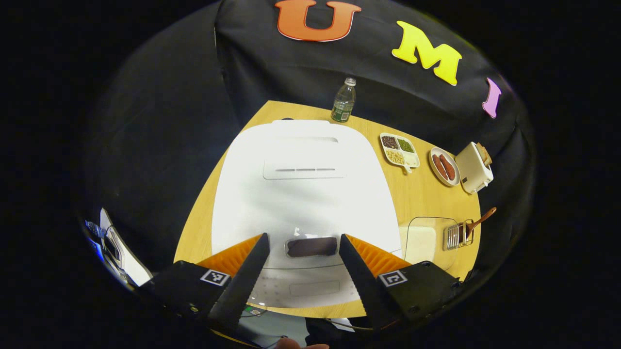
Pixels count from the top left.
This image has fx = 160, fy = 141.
<question>the spot at (212, 260) further than 170mm from cam
Return JSON.</question>
<answer>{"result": false}</answer>
<question>When you look at this photo, can you tell me which of the two, the spot at (366, 235) or the spot at (204, 117), is positioned farther away from the camera that took it? Return JSON.</question>
<answer>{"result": "spot at (204, 117)"}</answer>
<question>Depth difference? the spot at (337, 286) vs. the spot at (361, 271). (Unit: millimetres) Roughly is fine. Return JSON.</question>
<answer>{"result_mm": 44}</answer>
